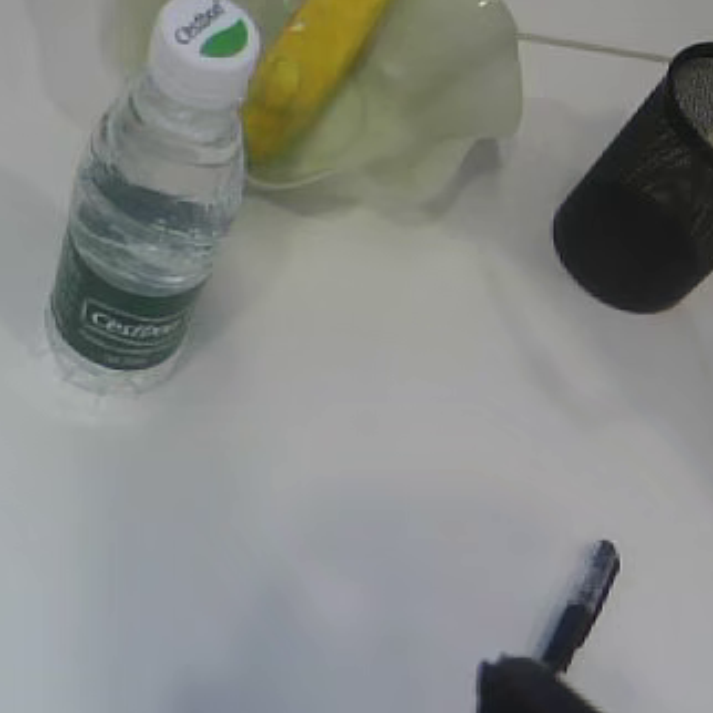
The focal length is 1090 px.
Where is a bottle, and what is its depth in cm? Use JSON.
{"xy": [158, 193], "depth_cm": 36.0}
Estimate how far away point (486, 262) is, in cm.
54.5
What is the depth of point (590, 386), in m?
0.525
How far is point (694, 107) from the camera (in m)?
0.520
